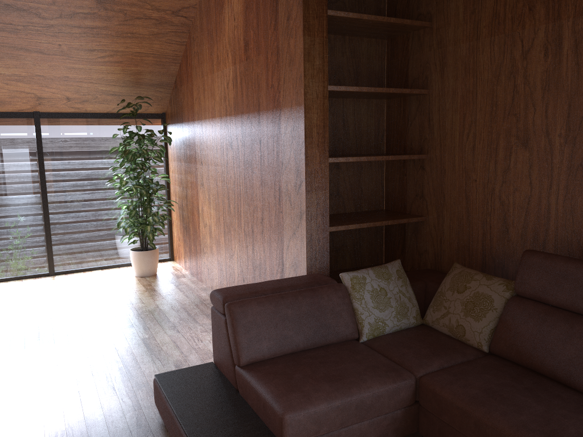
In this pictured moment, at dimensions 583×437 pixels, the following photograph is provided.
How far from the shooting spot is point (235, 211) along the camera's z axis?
3634 mm

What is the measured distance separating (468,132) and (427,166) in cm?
37

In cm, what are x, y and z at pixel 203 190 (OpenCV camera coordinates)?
(-81, -26, 427)

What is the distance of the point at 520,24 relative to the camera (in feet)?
7.87

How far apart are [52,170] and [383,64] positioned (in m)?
3.31

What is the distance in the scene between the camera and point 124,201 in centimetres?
489

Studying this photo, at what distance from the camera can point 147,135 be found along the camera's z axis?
469 centimetres

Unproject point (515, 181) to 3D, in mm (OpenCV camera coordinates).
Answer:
(1069, -196, 2501)

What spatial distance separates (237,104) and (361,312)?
1724 mm

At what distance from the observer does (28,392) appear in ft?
8.50

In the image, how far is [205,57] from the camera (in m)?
3.92

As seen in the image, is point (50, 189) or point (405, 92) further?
point (50, 189)

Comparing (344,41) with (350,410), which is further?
(344,41)

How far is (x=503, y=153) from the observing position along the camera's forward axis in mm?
2549

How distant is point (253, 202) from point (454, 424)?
1.90 m

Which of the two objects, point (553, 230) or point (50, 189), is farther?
point (50, 189)

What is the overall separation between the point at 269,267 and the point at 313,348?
37.3 inches

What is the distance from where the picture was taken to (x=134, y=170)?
4.49m

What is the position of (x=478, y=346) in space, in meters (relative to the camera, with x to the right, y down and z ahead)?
(0.80, 0.56, 2.26)

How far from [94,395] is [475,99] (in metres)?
2.49

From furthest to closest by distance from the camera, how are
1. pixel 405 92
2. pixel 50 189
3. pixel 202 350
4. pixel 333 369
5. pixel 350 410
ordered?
pixel 50 189
pixel 202 350
pixel 405 92
pixel 333 369
pixel 350 410

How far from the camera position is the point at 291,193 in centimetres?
282

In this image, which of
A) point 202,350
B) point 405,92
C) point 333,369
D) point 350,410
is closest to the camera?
point 350,410
